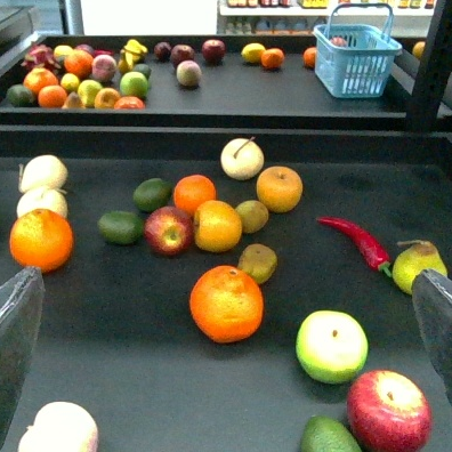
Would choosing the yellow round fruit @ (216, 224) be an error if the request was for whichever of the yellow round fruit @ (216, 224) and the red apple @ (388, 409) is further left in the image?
No
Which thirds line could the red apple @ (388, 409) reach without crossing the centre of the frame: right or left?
Right
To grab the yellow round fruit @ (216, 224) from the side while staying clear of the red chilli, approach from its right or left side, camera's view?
Left
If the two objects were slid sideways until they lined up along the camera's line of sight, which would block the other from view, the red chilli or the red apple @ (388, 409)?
The red apple
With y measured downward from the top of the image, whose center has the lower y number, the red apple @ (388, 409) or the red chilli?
The red chilli
